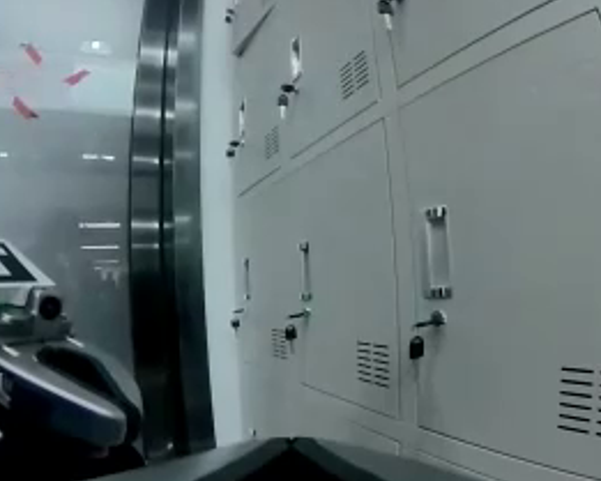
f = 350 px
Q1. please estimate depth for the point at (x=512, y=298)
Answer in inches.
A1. 12.4 inches.

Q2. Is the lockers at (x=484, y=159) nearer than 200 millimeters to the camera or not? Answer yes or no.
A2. No.

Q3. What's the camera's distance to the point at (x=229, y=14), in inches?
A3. 43.3 inches.

